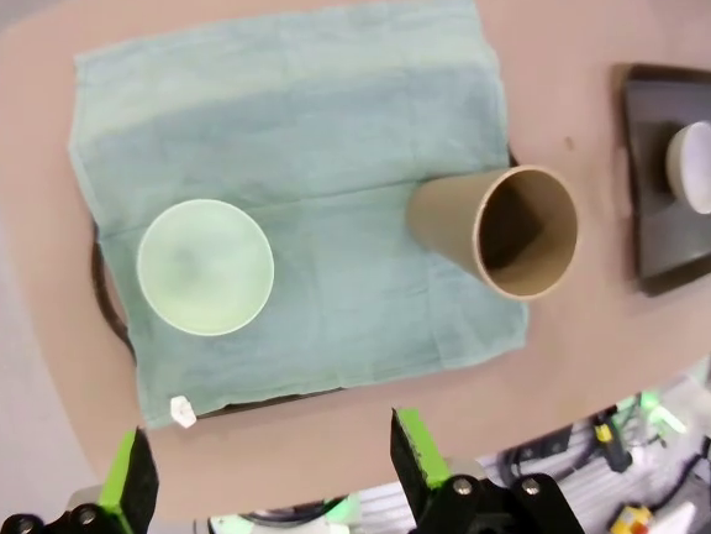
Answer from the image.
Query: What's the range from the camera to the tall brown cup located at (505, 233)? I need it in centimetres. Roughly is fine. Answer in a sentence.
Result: The estimated depth of the tall brown cup located at (505, 233) from the camera is 36 cm.
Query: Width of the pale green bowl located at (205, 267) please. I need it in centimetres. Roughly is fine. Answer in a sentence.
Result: The real width of the pale green bowl located at (205, 267) is roughly 12 cm.
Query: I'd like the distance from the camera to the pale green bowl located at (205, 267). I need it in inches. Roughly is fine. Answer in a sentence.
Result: From the lens, the pale green bowl located at (205, 267) is about 16 in away.
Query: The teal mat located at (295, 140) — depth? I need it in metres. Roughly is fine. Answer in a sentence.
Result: The distance between the lens and the teal mat located at (295, 140) is 0.39 m.
